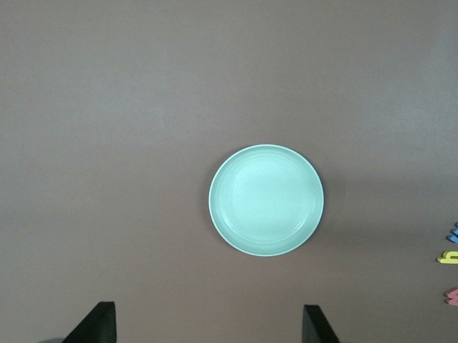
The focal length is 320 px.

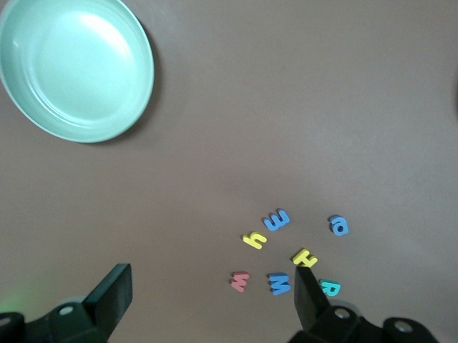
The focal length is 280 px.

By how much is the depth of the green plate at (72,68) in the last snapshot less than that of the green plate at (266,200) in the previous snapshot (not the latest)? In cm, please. 19.8 cm
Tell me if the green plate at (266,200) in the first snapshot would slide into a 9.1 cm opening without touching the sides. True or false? false
